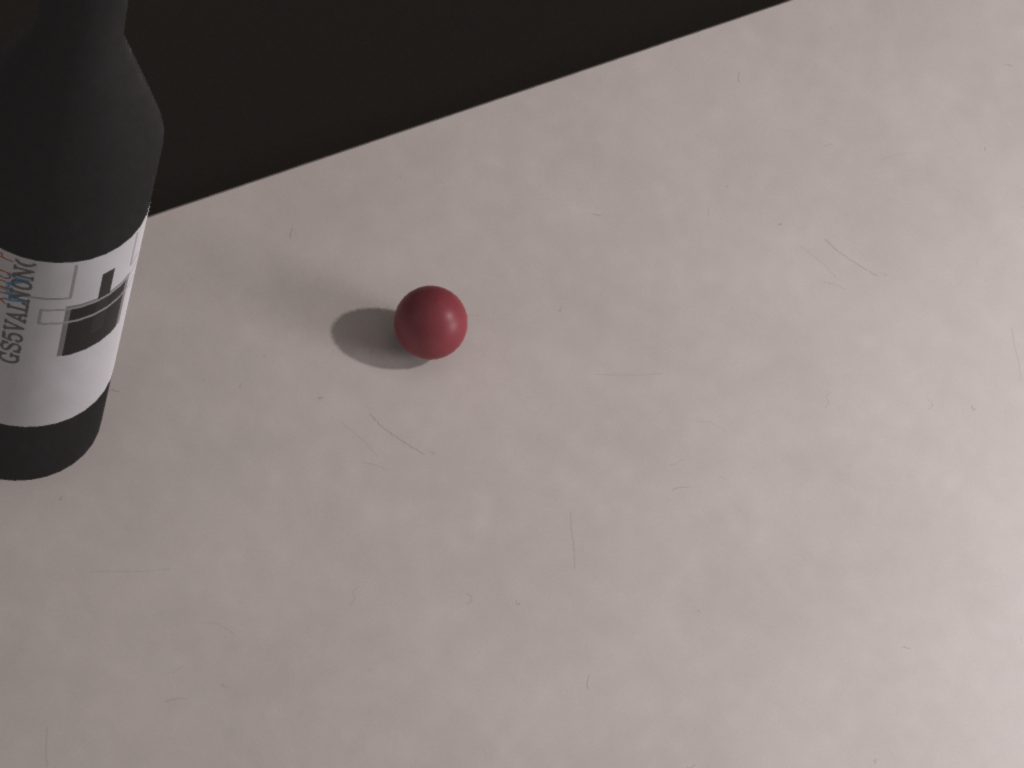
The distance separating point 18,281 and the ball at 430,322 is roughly 0.2 m.
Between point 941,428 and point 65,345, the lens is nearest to point 65,345.
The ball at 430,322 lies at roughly 1.4 m from the camera.
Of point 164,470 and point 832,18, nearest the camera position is point 164,470.
